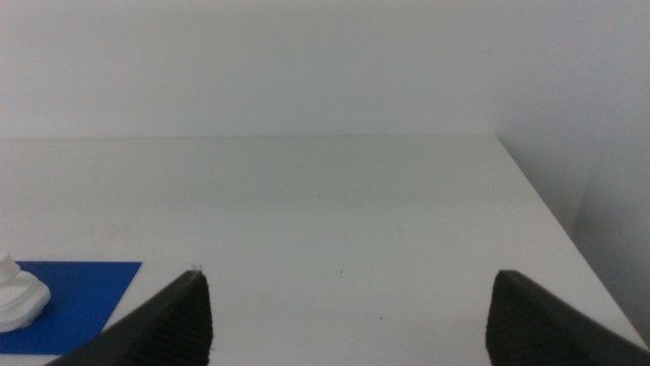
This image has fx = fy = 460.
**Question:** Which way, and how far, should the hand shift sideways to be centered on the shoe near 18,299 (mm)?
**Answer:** 225 millimetres left

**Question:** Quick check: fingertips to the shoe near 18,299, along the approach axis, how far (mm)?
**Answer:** 178 millimetres

